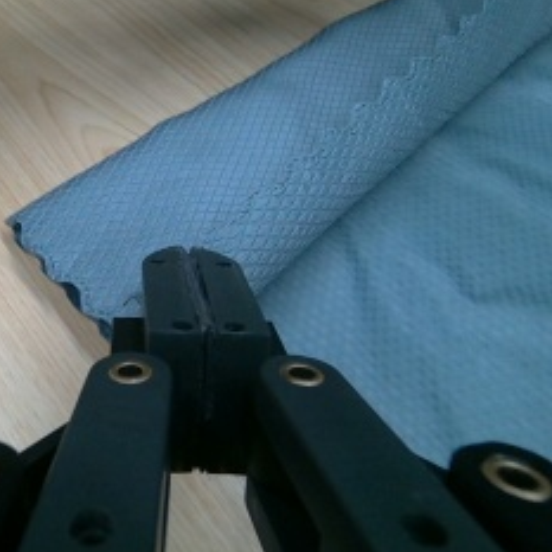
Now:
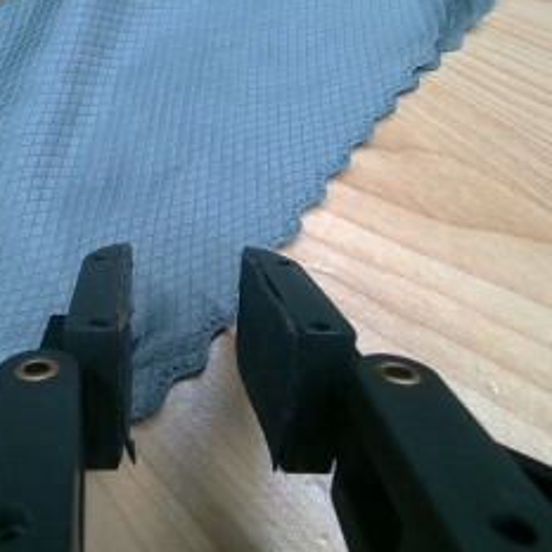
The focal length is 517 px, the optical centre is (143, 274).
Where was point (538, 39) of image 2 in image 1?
out of view
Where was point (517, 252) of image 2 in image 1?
out of view
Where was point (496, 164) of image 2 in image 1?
out of view
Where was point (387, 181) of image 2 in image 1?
out of view
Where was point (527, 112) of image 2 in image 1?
out of view
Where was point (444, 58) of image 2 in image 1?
out of view
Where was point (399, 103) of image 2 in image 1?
out of view
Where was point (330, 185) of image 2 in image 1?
out of view
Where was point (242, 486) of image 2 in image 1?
out of view
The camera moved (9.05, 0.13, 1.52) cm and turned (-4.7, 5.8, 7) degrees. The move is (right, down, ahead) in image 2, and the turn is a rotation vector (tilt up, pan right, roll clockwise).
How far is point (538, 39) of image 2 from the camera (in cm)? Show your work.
Match in image 1: out of view, so can't triangulate
Depth by eye ≈ 16.7 cm
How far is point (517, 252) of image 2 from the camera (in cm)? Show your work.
Match in image 1: out of view, so can't triangulate
Depth by eye ≈ 12.4 cm
